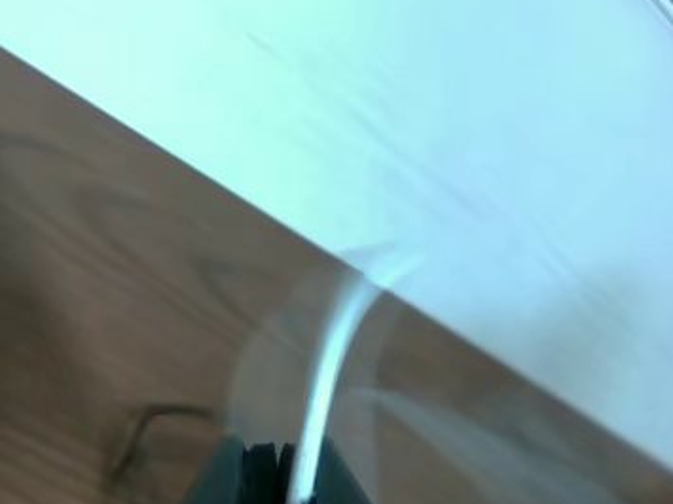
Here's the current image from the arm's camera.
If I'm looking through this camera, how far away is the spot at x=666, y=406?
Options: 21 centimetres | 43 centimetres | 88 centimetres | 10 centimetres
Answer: 88 centimetres
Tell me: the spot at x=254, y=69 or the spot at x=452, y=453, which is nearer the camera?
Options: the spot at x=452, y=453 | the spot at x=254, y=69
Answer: the spot at x=254, y=69
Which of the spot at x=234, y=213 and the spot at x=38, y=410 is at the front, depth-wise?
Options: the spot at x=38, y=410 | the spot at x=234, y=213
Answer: the spot at x=38, y=410
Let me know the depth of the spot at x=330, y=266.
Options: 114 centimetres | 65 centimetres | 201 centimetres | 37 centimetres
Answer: 65 centimetres
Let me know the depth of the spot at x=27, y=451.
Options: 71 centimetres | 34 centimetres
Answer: 34 centimetres
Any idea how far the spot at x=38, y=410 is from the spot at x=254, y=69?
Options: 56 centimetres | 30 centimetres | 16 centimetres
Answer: 30 centimetres
